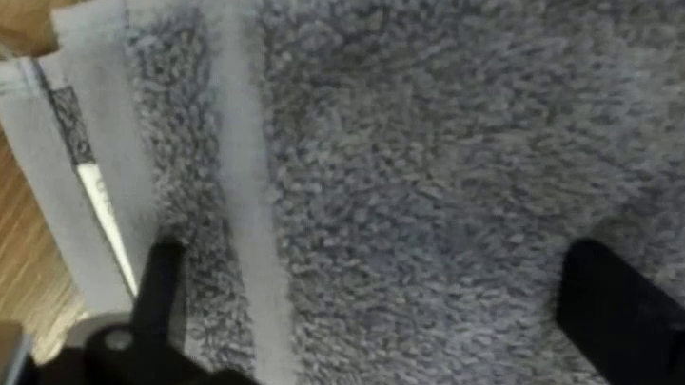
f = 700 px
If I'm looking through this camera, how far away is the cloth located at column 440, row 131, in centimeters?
Approximately 16.0 cm

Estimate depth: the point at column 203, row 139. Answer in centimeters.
Approximately 15.6 cm

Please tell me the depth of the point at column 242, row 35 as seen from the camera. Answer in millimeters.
Approximately 146 mm

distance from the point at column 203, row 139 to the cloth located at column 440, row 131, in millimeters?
Approximately 53 mm

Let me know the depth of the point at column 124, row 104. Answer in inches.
Approximately 6.0 in

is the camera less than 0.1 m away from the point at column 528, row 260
No

